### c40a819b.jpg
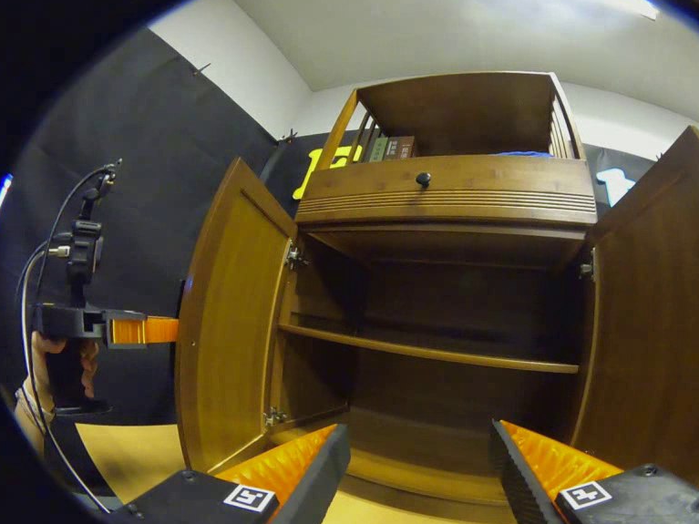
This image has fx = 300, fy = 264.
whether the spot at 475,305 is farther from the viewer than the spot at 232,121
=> No
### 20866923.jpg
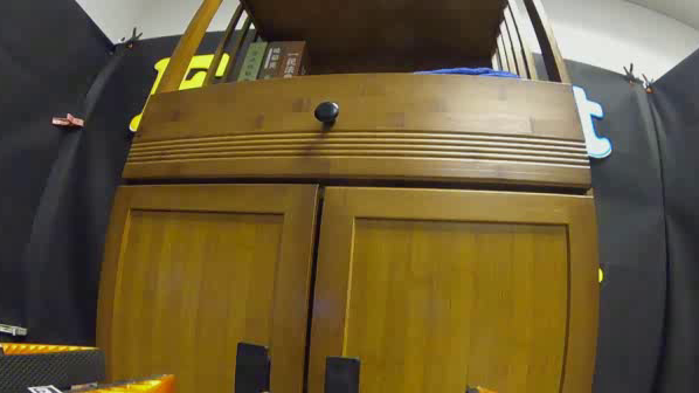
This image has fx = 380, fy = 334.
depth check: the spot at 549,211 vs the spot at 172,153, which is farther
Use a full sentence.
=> As for the spot at 549,211 and the spot at 172,153, the farther away is the spot at 172,153.
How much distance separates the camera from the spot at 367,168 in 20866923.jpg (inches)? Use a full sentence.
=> The camera depth at the spot at 367,168 in 20866923.jpg is 13.3 inches.
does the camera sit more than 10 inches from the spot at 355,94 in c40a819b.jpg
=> Yes
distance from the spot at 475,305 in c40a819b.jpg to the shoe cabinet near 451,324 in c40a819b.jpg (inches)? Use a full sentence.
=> The direct distance between the spot at 475,305 in c40a819b.jpg and the shoe cabinet near 451,324 in c40a819b.jpg works out to 2.8 inches.
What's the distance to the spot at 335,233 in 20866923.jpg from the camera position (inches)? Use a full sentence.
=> In camera coordinates, the spot at 335,233 in 20866923.jpg has a depth of 12.8 inches.
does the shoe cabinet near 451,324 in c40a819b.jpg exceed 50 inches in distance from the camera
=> No
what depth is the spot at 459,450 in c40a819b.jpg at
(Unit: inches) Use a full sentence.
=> The spot at 459,450 in c40a819b.jpg sits 18.3 inches from the camera.
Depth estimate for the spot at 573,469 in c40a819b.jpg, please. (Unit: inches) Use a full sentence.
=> The camera sees the spot at 573,469 in c40a819b.jpg at a depth of 2.2 inches.
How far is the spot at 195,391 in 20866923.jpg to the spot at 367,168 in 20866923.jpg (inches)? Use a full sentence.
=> The spot at 195,391 in 20866923.jpg and the spot at 367,168 in 20866923.jpg are 11.7 inches apart.
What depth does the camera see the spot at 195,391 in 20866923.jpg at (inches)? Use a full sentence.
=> The camera is separated from the spot at 195,391 in 20866923.jpg by 11.7 inches.
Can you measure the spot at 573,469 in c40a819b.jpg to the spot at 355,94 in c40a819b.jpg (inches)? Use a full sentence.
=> A straight line from the spot at 573,469 in c40a819b.jpg to the spot at 355,94 in c40a819b.jpg would be 33.4 inches long.
